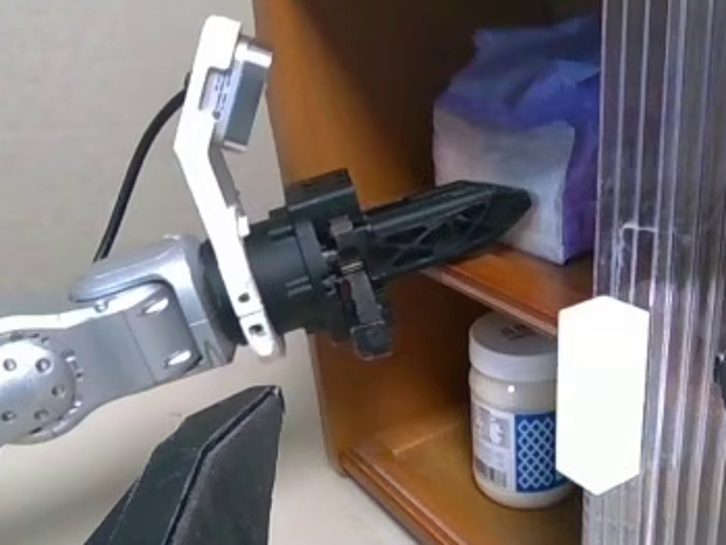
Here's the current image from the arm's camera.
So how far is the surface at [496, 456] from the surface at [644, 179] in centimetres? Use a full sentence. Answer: From the surface at [496, 456] to the surface at [644, 179] it is 18.5 cm.
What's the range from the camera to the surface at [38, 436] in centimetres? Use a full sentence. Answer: Judging by eye, the surface at [38, 436] is 28.9 cm from the camera.
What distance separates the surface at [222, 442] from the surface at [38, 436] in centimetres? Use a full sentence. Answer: The estimated distance from the surface at [38, 436] to the surface at [222, 442] is 22.5 cm.
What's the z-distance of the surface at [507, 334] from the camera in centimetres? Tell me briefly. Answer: The camera depth at the surface at [507, 334] is 37.4 cm.
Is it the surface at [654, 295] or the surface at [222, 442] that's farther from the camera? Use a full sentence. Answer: For the surface at [654, 295] versus the surface at [222, 442], the deeper object is the surface at [654, 295].
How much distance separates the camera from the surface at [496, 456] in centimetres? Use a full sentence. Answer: The range from the camera to the surface at [496, 456] is 37.3 cm.
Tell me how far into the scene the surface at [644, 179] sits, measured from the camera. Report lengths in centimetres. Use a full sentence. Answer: The image puts the surface at [644, 179] at a depth of 22.6 cm.
